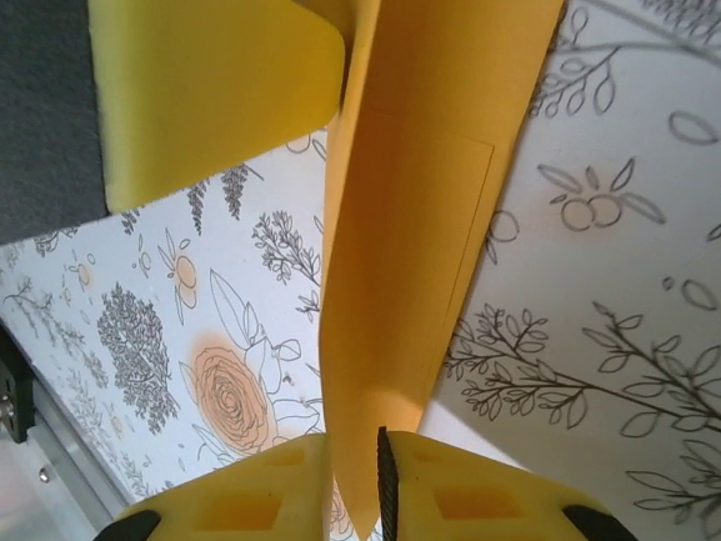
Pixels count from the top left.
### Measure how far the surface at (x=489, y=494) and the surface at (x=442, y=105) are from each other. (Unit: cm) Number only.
6.1

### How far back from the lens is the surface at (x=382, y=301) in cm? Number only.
9.8

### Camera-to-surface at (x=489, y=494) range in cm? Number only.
7.0

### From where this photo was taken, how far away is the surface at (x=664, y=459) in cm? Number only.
8.0

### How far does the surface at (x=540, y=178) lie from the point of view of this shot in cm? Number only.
8.1

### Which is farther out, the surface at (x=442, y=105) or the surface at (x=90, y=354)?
surface at (x=90, y=354)

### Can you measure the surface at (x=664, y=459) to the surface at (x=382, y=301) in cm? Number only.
5.4

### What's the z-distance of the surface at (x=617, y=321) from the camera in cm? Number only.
7.9

